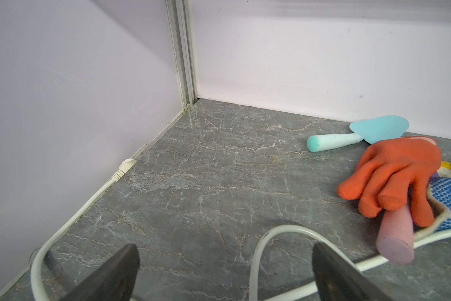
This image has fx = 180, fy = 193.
Pushing the orange glove to the blue trowel moves it, in depth from the camera, farther
Toward the pink handle, the orange glove must move in the image in this vertical direction: down.
Decreasing the gripper's distance from the blue trowel requires a lateral move to the right.
